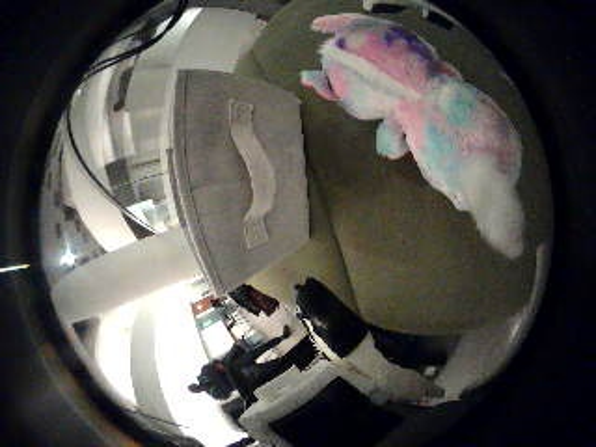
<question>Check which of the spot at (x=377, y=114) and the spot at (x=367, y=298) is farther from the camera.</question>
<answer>the spot at (x=367, y=298)</answer>
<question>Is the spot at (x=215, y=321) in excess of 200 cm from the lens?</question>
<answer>yep</answer>
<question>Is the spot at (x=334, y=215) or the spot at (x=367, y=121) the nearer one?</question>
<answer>the spot at (x=367, y=121)</answer>
